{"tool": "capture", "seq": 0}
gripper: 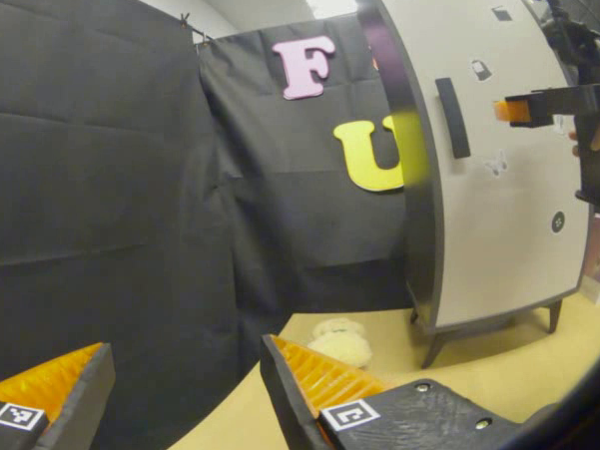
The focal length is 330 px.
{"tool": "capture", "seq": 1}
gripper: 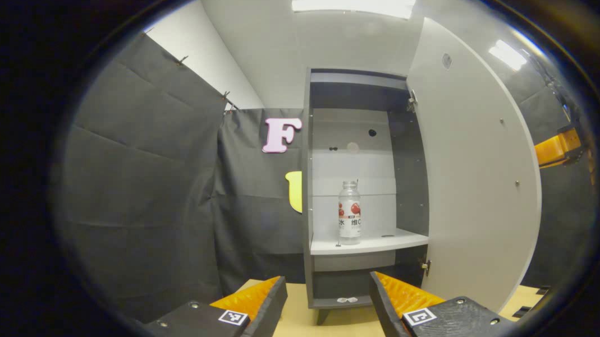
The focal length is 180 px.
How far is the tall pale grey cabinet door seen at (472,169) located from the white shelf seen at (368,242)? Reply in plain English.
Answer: Just about 375 mm.
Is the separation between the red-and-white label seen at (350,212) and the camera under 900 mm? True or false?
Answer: True
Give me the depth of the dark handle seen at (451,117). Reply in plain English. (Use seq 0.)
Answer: Looks like 514 mm.
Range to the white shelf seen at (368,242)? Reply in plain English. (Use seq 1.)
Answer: Close to 466 mm.
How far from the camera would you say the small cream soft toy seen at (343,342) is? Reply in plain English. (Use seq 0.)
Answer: Close to 694 mm.
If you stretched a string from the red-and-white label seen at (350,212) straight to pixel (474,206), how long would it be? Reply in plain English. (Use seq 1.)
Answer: Looks like 337 mm.
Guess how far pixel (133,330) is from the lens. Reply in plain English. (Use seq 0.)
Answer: Estimated at 818 mm.
